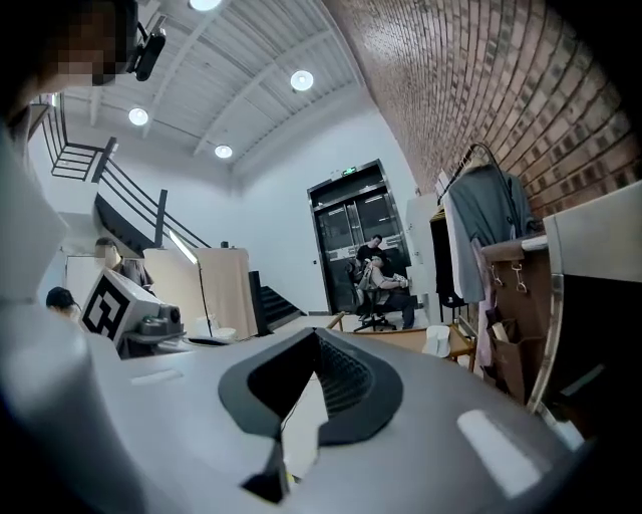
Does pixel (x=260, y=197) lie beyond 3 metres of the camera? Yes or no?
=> Yes
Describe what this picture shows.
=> A fisheye view over a grey surface with a dark angular fixture looks into a high-ceilinged room with a brick wall, a staircase, a rack of hanging clothes and a few people, including one seated in a chair near dark doors.
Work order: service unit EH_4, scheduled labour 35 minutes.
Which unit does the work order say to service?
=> The work order says to service unit EH_4.
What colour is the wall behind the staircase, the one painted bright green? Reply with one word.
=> White
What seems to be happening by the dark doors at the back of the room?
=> Someone attending to a seated person
